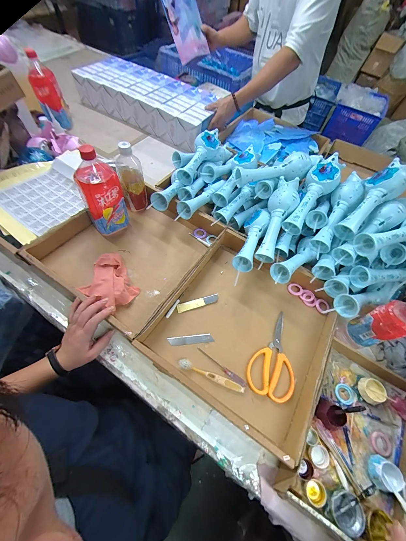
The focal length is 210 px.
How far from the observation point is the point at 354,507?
0.35 m

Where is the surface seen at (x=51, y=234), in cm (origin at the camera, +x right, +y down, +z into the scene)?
(-37.3, -8.9, 52.3)

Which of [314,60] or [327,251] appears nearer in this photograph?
[327,251]

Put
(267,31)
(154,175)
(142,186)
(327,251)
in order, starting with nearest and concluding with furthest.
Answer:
(327,251), (142,186), (154,175), (267,31)

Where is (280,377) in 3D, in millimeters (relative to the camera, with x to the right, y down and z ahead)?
(162, 223, 443)

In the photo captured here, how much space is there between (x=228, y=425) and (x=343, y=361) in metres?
0.29

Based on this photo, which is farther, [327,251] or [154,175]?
[154,175]

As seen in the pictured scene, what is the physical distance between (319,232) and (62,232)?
646 mm

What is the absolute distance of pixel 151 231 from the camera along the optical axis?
60.9cm

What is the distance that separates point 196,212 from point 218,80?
0.85m

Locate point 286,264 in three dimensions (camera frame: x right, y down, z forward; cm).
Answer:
(19.1, -1.3, 49.0)

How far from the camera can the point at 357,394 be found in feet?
1.46

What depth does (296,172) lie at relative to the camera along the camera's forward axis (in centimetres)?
57.8

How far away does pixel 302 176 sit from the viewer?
0.58 meters

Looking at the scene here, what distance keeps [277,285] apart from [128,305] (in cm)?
38.4

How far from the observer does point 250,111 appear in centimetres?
93.9

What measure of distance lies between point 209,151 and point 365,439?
810 millimetres

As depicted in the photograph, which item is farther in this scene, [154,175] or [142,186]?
[154,175]

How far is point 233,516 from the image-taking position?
0.84 m

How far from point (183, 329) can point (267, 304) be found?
21.9 cm

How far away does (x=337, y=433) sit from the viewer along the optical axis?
409mm

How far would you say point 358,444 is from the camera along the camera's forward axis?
404mm

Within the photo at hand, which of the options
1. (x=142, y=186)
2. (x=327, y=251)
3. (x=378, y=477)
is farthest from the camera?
(x=142, y=186)
